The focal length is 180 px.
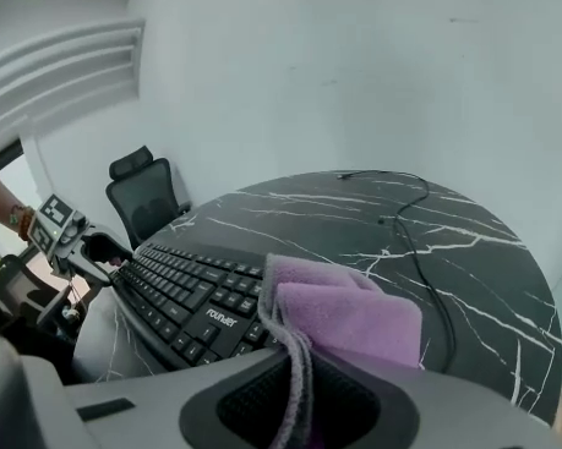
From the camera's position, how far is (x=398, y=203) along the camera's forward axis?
0.307 meters

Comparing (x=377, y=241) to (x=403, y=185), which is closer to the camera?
(x=377, y=241)

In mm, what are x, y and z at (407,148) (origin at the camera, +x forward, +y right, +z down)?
(435, 335, -222)

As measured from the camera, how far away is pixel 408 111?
393mm

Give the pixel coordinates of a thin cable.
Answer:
[419,259]

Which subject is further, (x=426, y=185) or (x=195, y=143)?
(x=195, y=143)

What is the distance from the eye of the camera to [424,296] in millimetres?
131

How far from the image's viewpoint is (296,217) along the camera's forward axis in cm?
34.6

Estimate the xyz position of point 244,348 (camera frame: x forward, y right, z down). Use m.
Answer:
(0.119, -0.030, 0.091)

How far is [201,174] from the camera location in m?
1.154

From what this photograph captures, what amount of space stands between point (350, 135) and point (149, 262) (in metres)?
0.596

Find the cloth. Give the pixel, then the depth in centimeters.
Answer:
[347,313], 9.9 centimeters

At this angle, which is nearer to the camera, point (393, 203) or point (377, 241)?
point (377, 241)

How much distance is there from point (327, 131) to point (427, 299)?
0.573m

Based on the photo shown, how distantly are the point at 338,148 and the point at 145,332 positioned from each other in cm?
63.8

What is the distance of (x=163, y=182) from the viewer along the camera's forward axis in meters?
1.283

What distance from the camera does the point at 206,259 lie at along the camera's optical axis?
0.781 feet

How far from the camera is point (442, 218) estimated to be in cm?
23.3

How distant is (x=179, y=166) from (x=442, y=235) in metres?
1.545

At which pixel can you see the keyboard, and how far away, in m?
(187,290), 0.197 m
